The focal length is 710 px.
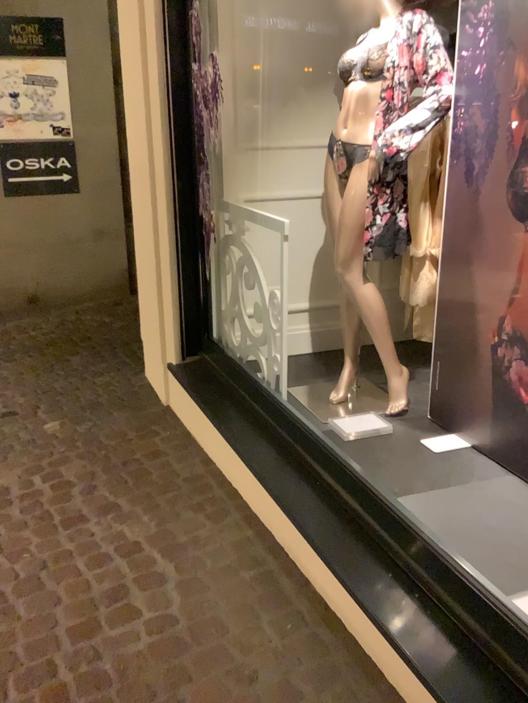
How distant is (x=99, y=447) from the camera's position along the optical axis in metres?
3.27

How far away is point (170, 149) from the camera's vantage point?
10.6 ft

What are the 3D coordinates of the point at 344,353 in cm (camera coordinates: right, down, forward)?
(38, 1, 333)

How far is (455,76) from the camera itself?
8.13 feet

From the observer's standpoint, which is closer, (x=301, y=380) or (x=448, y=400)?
(x=448, y=400)

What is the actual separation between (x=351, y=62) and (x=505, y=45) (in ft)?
2.09

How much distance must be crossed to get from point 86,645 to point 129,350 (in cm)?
273

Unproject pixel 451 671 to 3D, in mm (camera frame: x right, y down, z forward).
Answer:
(402, 685, 1559)

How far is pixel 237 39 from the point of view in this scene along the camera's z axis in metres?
3.08

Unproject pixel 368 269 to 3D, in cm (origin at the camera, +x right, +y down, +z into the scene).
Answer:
(50, -39, 341)

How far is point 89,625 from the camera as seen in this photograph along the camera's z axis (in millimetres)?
2062

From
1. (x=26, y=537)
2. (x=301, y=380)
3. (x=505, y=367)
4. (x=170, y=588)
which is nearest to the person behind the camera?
(x=170, y=588)

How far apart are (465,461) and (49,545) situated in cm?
164

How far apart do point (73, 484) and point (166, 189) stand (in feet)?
4.52

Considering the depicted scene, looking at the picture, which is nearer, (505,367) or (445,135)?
(505,367)

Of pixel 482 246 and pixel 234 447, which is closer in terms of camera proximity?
pixel 482 246

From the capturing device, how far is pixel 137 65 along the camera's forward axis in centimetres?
343

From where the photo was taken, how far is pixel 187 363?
3.41 meters

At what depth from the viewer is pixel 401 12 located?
255 cm

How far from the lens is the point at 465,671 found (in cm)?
155

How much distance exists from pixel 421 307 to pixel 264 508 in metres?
1.41

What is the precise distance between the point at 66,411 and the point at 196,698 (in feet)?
7.27

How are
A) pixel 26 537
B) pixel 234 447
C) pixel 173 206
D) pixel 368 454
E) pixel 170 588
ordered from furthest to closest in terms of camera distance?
pixel 173 206 > pixel 368 454 > pixel 234 447 > pixel 26 537 > pixel 170 588
